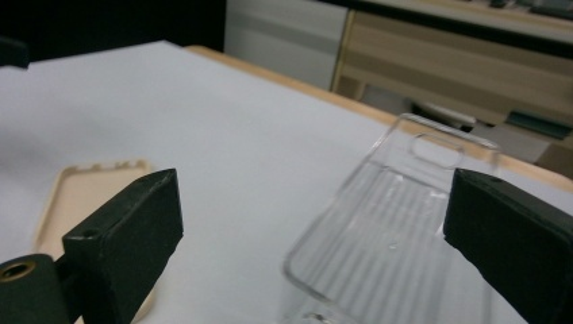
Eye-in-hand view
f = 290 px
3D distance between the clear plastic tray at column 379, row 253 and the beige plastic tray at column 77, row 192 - 275 mm
